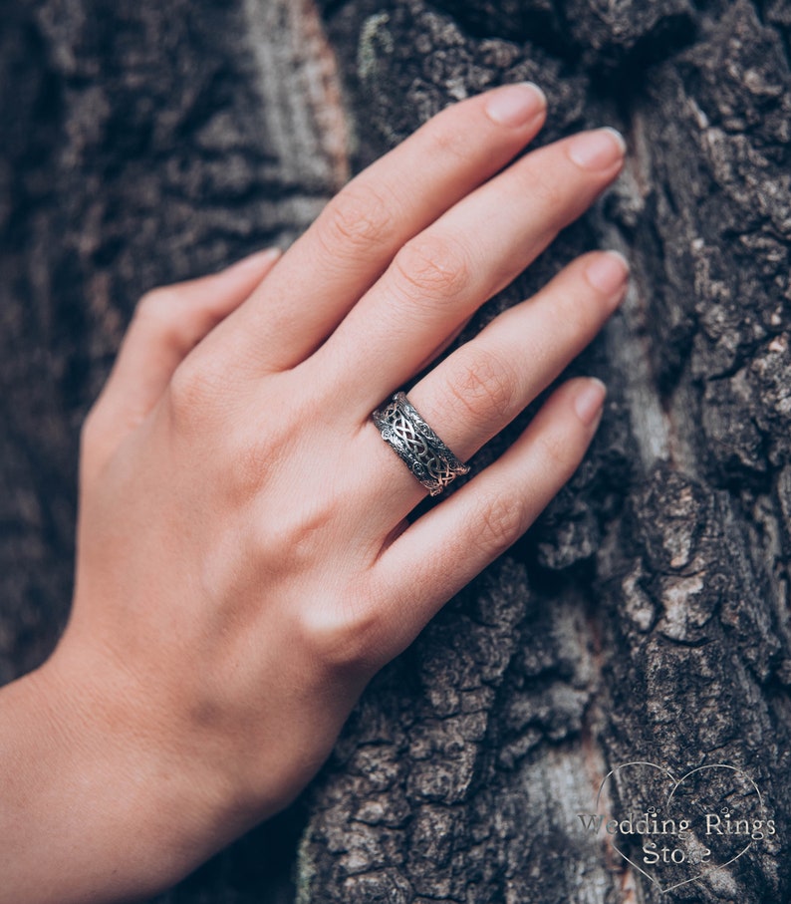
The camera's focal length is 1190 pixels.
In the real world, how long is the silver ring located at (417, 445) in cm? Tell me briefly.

It's about 2.0 cm long.

